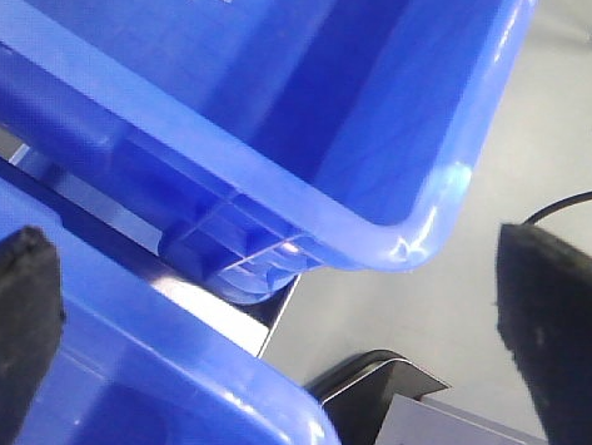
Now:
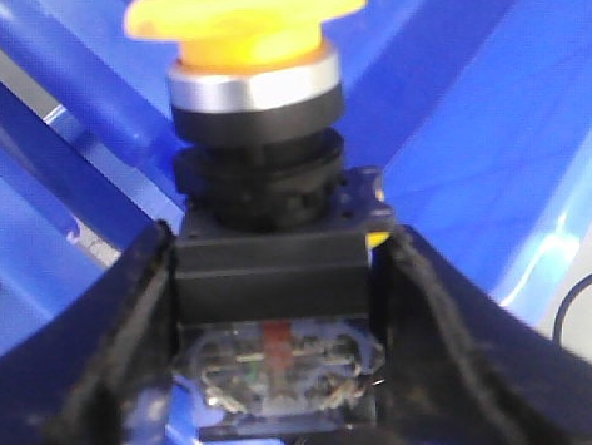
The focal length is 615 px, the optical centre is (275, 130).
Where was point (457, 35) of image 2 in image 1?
[366, 32]
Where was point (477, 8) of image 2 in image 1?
[379, 5]
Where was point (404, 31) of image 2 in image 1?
[320, 35]
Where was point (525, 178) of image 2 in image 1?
[426, 130]
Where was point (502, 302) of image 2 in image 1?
[418, 224]
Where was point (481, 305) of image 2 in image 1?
on the gripper
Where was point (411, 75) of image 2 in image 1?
[332, 72]
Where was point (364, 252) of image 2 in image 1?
moved
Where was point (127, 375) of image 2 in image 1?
on the gripper
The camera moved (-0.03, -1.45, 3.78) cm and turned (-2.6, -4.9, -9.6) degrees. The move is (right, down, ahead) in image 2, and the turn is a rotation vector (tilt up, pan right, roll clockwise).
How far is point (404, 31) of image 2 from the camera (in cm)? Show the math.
Match in image 1: (320, 35)
Lens distortion: small
Corrected for the turn = (320, 35) rotated by (2.6, 4.9, 9.6) degrees = (392, 19)
Shift in x = 392 - 404 = -12 px
Pixels from centre = 392 - 275 = 117 px
Depth = (focal length · move right - pixels from centre · move ahead) / shift = (615 · (-0.03) - 117 · 3.78) / (-12) = (-18.45 - 442.26) / (-12) = -460.71 / (-12) = 38.4 cm
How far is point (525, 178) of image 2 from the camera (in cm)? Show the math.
Match in image 1: (426, 130)
Lens distortion: small
Corrected for the turn = (426, 130) rotated by (2.6, 4.9, 9.6) degrees = (483, 132)
Shift in y = 132 - 178 = -46 px
Pixels from centre = 132 - 130 = 2 px
Depth = (focal length · move down - pixels from centre · move ahead) / shift = (615 · (-1.45) - 2 · 3.78) / (-46) = (-891.75 - 7.56) / (-46) = -899.31 / (-46) = 19.6 cm
